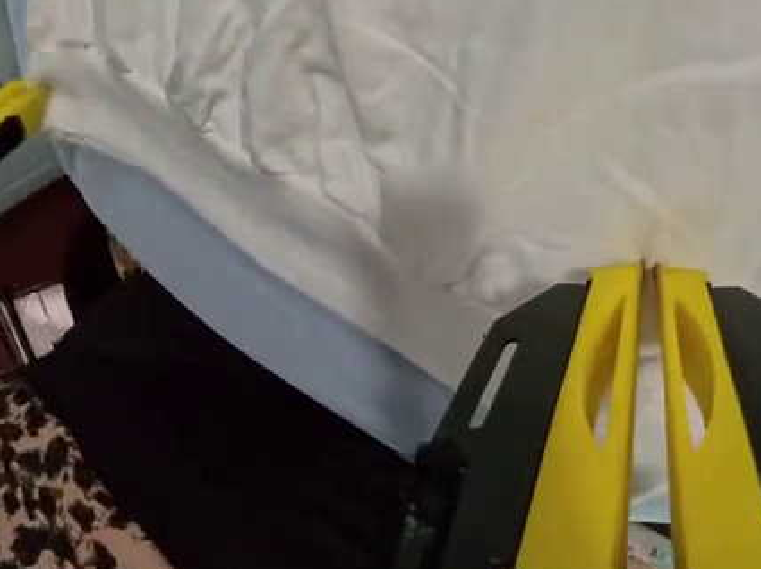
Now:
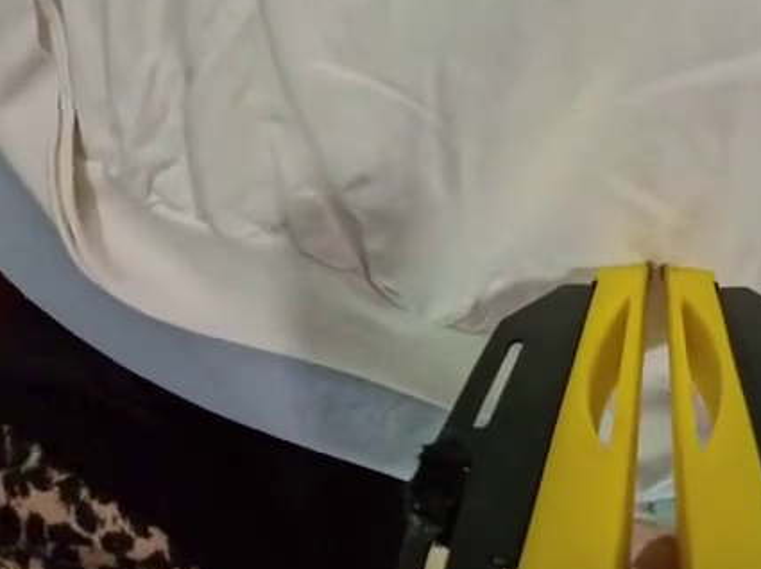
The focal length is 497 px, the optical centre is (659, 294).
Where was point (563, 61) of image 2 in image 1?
[574, 47]
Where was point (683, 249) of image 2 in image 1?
[677, 247]
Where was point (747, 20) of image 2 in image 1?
[753, 22]
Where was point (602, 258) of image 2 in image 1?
[600, 253]
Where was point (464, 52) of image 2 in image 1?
[488, 30]
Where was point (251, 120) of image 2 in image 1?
[303, 69]
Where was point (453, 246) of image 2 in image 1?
[460, 212]
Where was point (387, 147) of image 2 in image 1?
[413, 109]
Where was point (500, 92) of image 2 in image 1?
[516, 69]
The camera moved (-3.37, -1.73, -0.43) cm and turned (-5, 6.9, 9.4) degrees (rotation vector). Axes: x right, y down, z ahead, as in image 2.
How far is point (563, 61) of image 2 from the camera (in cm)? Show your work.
Same point in image 1: (574, 47)
Lens distortion: too large to triangulate
Depth ≈ 16.2 cm
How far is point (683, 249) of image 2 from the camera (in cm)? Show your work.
Same point in image 1: (677, 247)
Lens distortion: small
Without the rotation = (677, 247) rotated by (5, -6.9, -9.4) degrees = (605, 205)
Parallax in x = 605 - 683 = -78 px
Pixels from centre = 605 - 659 = -54 px
Depth = (focal length · move right - pixels from centre · move ahead) / parallax = (497 · (-3.37) - (-54) · (-0.43)) / (-78) = (-1674.89 - 23.22) / (-78) = -1698.11 / (-78) = 21.8 cm
